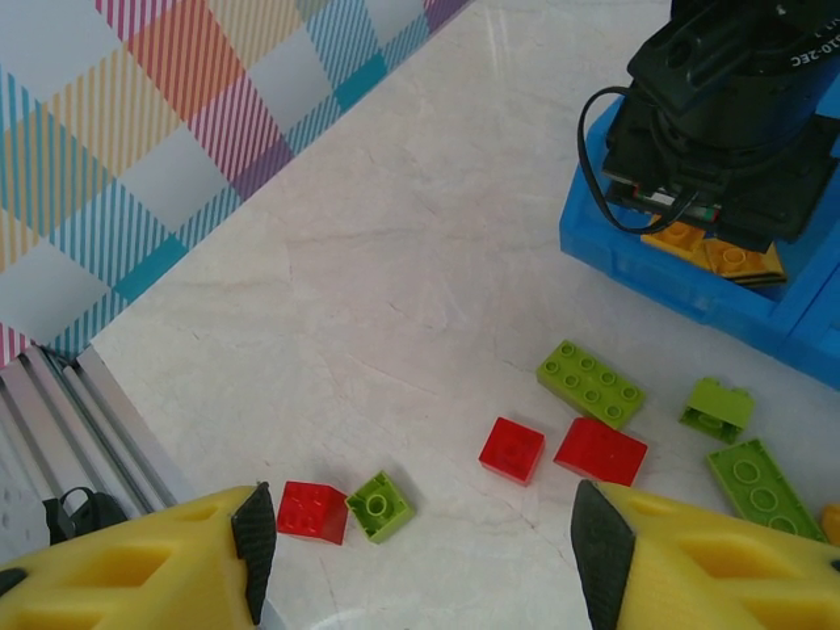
Setting something down next to the lime brick at pixel column 572, row 374 but not between the lime brick at pixel column 572, row 374 and the red two-by-two brick at pixel column 313, row 511, which side of the lime brick at pixel column 572, row 374 should it go, left or right?
Answer:
right
If the lime brick at pixel column 572, row 374 and the red two-by-two brick at pixel column 313, row 511 swapped places, would the lime brick at pixel column 572, row 374 end up farther left in the picture?
Answer:
yes
